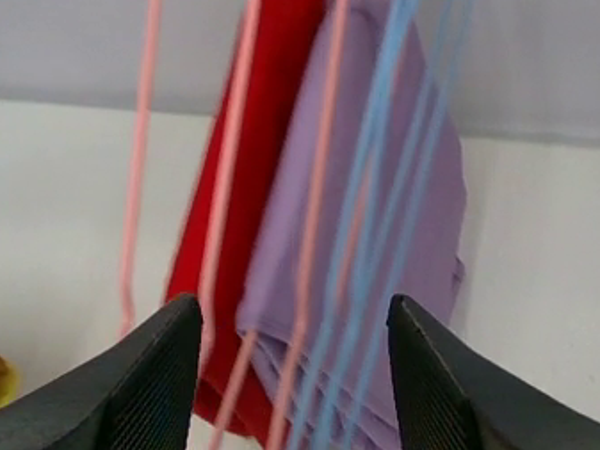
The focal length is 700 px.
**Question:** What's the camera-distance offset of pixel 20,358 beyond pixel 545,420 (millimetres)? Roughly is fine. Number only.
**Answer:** 597

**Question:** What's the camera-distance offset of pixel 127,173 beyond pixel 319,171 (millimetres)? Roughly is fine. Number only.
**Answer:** 430

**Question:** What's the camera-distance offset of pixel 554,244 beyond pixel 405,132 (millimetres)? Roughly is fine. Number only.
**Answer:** 188

